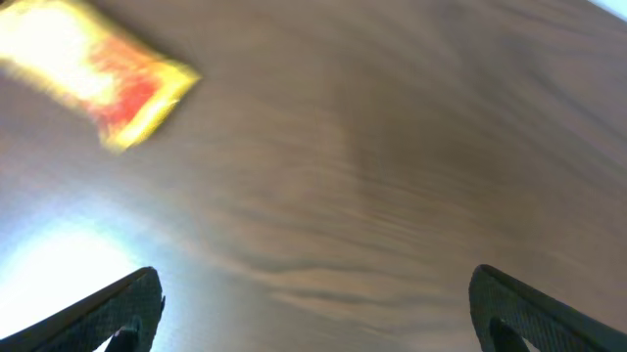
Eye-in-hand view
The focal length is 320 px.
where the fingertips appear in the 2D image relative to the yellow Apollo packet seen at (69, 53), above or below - Below
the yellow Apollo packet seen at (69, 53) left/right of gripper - Left
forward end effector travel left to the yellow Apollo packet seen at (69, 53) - 153 millimetres
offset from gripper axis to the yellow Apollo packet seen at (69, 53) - Left 164 millimetres / up 58 millimetres
